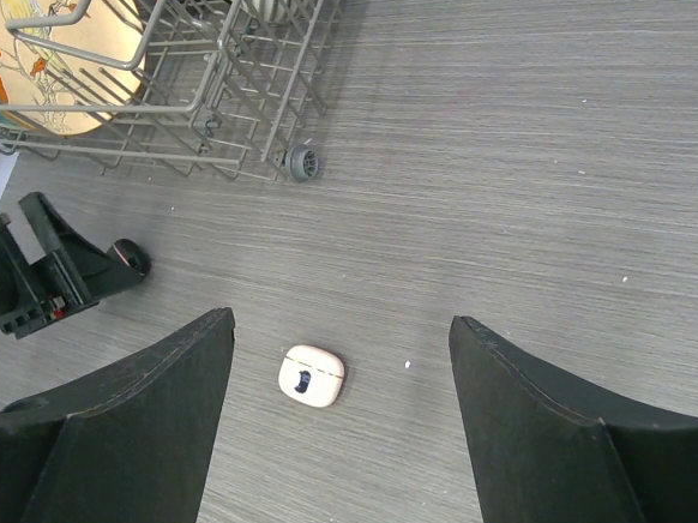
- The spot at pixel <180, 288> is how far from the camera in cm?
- 47.1 centimeters
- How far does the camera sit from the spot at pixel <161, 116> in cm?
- 54.3 centimeters
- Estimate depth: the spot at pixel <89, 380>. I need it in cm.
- 8.9 centimeters
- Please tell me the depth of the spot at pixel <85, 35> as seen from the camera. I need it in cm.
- 49.8 centimeters
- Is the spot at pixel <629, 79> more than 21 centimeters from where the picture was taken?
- yes
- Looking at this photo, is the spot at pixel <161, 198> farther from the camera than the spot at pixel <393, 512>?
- yes
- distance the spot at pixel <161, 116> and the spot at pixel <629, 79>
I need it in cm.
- 47.3 centimeters
